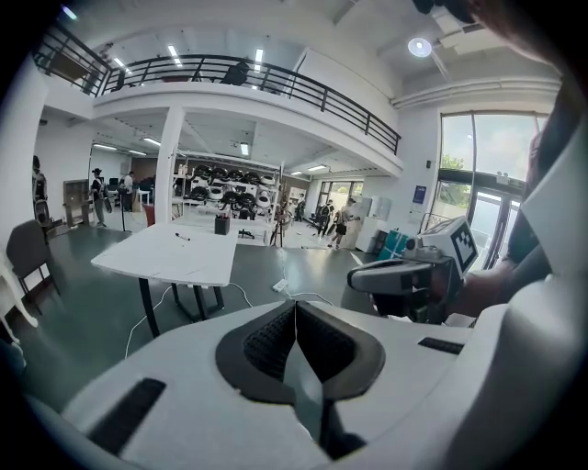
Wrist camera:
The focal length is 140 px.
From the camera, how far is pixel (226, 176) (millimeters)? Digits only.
2297

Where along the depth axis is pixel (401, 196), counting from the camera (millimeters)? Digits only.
3296

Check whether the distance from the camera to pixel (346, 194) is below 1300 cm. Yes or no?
Yes.

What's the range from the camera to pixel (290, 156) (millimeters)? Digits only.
4776

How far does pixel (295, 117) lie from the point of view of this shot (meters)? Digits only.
2.128

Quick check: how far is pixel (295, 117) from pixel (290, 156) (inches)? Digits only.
108.0

